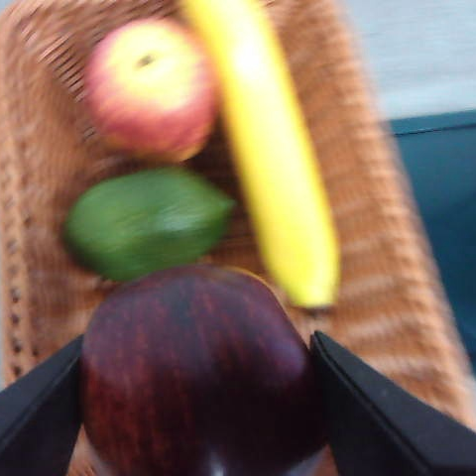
the basket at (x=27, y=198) target offset from fingertips: 8.7 cm to the left, 1.1 cm up and 11.0 cm forward
gripper tip distance to the plum: 3.3 cm
